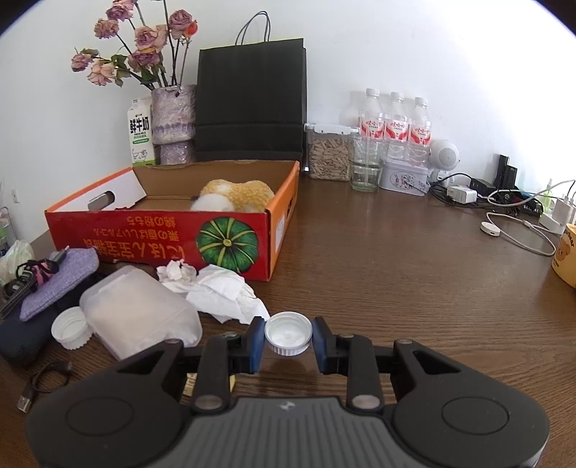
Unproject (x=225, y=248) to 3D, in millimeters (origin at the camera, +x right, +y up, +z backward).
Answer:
(-56, 11, -236)

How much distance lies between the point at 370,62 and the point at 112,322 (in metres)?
0.71

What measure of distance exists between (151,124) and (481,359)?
79.9cm

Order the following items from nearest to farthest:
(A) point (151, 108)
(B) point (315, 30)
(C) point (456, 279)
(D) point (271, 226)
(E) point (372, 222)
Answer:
(D) point (271, 226) < (C) point (456, 279) < (E) point (372, 222) < (B) point (315, 30) < (A) point (151, 108)

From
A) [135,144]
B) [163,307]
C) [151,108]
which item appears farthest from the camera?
[135,144]

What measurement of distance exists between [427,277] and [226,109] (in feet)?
1.74

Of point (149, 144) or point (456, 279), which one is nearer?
point (456, 279)

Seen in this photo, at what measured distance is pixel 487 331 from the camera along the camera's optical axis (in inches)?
7.52

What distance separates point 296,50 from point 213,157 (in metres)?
0.31

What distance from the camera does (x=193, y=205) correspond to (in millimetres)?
307

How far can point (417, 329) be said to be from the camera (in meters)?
0.20

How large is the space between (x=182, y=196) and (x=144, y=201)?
0.08 m

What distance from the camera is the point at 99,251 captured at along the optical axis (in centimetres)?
26.5

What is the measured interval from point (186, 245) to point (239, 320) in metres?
0.09

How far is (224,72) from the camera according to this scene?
48.6 centimetres

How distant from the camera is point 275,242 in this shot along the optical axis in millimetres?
260

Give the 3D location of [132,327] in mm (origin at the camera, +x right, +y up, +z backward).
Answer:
(-100, -43, -148)

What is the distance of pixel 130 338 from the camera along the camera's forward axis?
14.1 centimetres

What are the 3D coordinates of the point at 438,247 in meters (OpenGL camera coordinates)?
(0.205, 0.018, -0.325)

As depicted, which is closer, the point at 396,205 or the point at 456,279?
the point at 456,279

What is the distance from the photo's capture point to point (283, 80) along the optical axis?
0.47m

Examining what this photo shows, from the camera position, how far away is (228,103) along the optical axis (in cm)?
51.9

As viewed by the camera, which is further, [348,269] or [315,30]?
[315,30]
